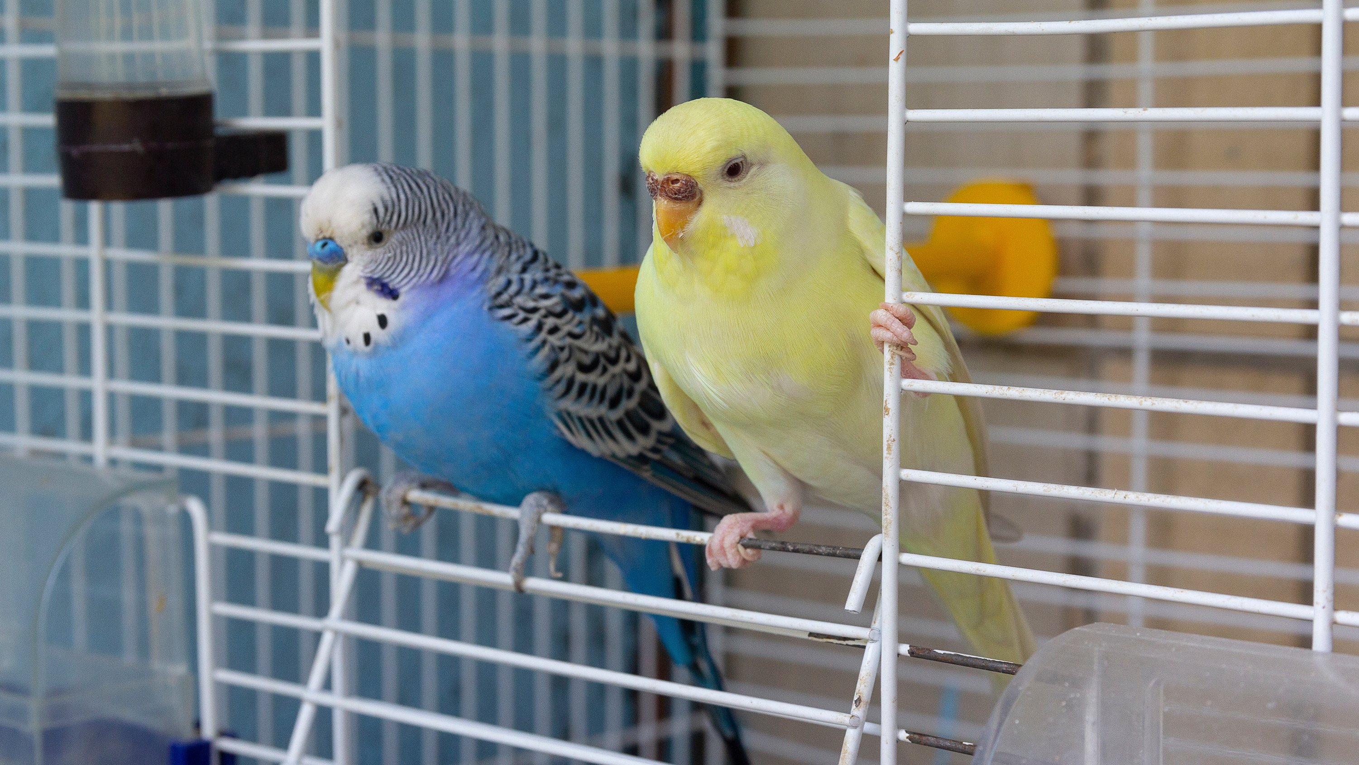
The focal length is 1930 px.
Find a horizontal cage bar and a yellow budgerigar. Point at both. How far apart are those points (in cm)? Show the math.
Horizontal cage bar: at (538, 662), depth ≈ 42.0 cm
Yellow budgerigar: at (803, 351), depth ≈ 41.3 cm
Difference in the image plane ≈ 8.8 cm
Depth difference = 42.0 - 41.3 = 0.7 cm
Straight-line distance = √(difference in the image plane² + depth difference²) = √(8.8² + 0.7²) = 8.8 cm
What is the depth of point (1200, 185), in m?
0.626
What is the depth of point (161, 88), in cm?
47.5
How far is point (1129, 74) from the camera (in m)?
0.619
